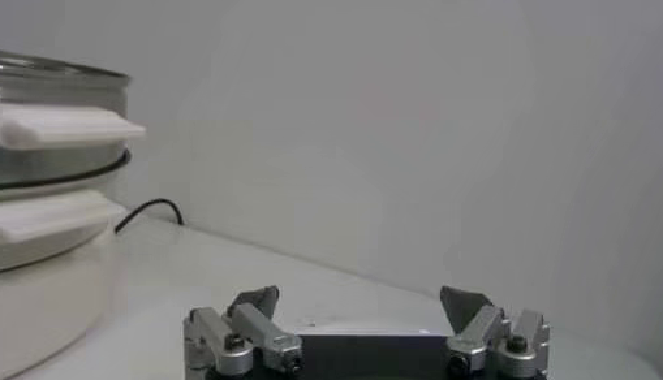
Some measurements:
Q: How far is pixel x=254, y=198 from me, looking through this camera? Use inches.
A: 24.4 in or so.
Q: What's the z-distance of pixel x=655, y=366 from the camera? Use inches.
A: Around 19.3 in.
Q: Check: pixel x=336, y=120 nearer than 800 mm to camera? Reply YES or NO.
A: YES
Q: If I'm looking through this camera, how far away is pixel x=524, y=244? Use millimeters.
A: Pixel x=524, y=244 sits about 510 mm away.
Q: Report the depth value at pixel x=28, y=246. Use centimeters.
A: Approximately 29.3 cm.
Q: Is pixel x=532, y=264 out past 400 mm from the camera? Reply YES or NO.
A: YES
